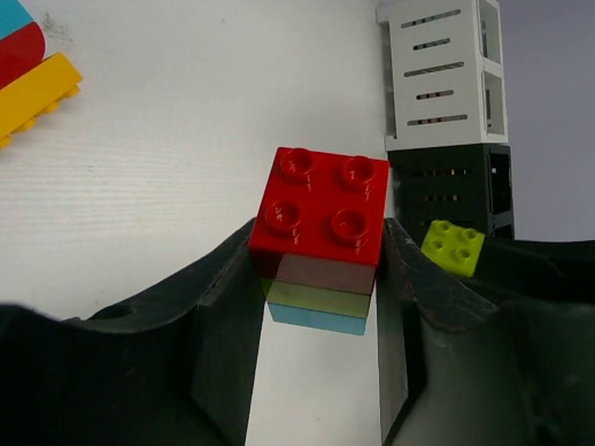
If the image is split into two equal columns numbered 0 and 1 from the right, which holds the orange-yellow brick at (9, 112), column 1 or column 0? Answer in JSON.
=> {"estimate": "column 1"}
Which sideways direction, right or left, would not bring the gripper nearer to the orange-yellow brick at (9, 112) as the camera sees it? Answer in JSON.
=> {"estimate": "right"}
Turn the image upside down: which of the lime green lego at (450, 245) or the orange-yellow brick at (9, 112) would now appear lower? Answer in JSON.
=> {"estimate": "the orange-yellow brick"}
If the picture loses rows of pixels from its top, does the orange-yellow brick at (9, 112) outlast the lime green lego at (450, 245)? Answer in JSON.
=> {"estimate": "no"}
